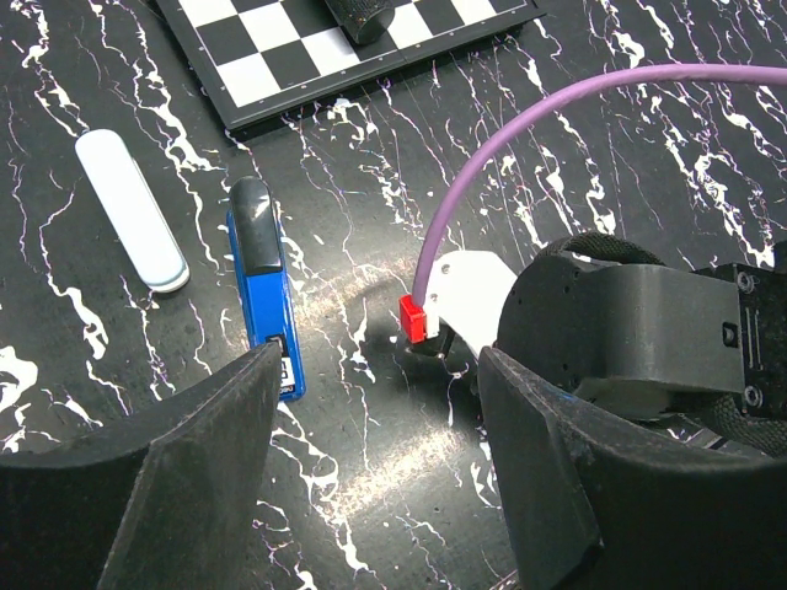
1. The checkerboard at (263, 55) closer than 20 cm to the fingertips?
no
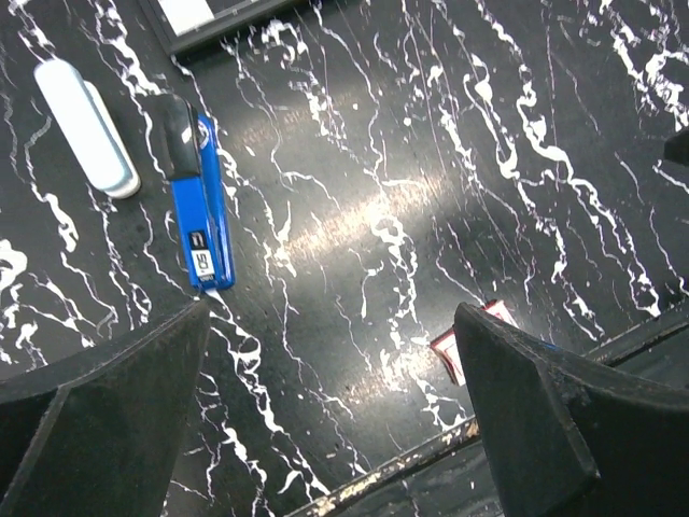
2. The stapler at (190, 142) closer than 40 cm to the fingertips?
yes
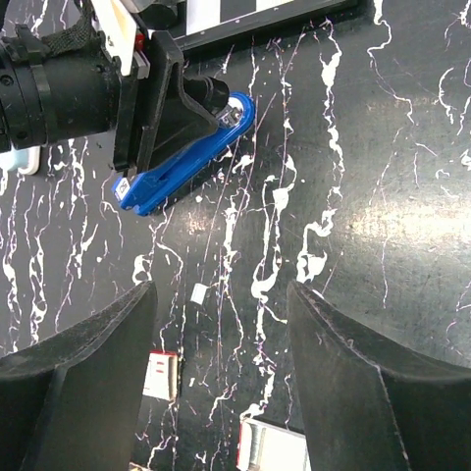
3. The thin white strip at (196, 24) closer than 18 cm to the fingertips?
no
